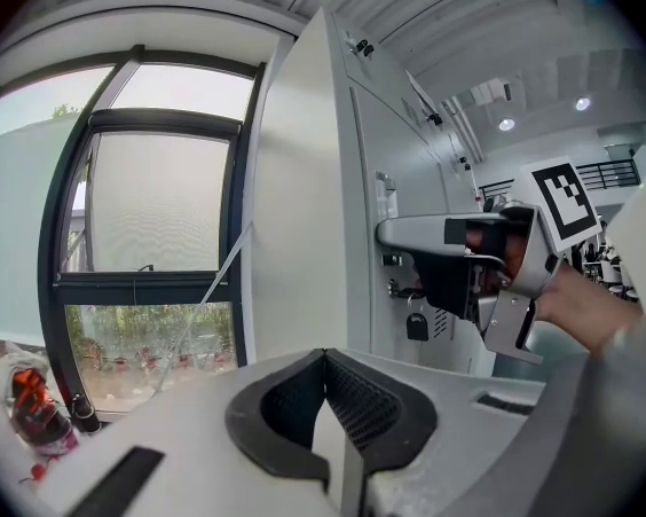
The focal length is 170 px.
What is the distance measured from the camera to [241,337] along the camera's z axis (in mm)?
678

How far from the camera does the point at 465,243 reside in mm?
105

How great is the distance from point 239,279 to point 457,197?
2.814 ft

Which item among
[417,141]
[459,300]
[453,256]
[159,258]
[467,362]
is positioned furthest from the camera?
[159,258]

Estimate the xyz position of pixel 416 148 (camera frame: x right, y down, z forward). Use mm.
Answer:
(179, -213, 280)

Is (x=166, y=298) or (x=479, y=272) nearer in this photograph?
(x=479, y=272)

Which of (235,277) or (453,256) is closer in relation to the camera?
(453,256)

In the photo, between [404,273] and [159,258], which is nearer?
[404,273]

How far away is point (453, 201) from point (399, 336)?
39.9 centimetres

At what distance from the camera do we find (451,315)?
1.018 ft

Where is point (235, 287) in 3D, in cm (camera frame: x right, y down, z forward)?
(-38.1, 12.3, 69.6)

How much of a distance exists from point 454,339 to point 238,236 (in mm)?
841

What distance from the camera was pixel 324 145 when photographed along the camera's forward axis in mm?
182

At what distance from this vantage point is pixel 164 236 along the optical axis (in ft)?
2.093

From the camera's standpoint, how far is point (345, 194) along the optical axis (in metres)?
0.158

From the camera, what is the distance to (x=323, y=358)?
3.90 inches

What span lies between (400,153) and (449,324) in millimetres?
343

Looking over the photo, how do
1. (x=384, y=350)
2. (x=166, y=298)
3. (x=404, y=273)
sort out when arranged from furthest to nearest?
1. (x=166, y=298)
2. (x=404, y=273)
3. (x=384, y=350)

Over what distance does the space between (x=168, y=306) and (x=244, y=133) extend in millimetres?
917

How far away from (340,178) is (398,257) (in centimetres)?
10.2

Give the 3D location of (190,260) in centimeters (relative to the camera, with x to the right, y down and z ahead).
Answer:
(-61.8, 0.6, 69.1)

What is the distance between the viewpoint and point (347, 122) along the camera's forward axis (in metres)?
0.172

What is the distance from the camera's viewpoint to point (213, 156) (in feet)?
2.464
